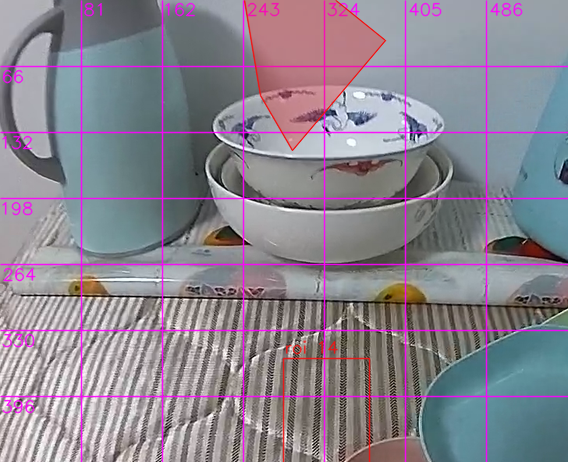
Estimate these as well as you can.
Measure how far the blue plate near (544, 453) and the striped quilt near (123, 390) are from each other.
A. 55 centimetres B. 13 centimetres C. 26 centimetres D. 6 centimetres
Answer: C. 26 centimetres
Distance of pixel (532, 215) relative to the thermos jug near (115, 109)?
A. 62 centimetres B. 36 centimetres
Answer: B. 36 centimetres
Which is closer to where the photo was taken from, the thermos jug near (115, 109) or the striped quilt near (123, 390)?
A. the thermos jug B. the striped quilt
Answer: B. the striped quilt
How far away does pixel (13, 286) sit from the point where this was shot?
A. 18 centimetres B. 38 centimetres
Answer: B. 38 centimetres
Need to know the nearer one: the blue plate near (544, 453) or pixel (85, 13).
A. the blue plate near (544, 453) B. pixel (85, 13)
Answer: A. the blue plate near (544, 453)
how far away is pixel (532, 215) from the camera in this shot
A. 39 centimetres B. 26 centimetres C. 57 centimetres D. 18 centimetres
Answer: A. 39 centimetres
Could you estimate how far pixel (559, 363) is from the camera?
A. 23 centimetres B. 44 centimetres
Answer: A. 23 centimetres
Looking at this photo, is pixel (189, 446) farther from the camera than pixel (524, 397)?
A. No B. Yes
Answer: B. Yes
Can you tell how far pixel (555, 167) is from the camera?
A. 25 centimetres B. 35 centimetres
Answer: B. 35 centimetres
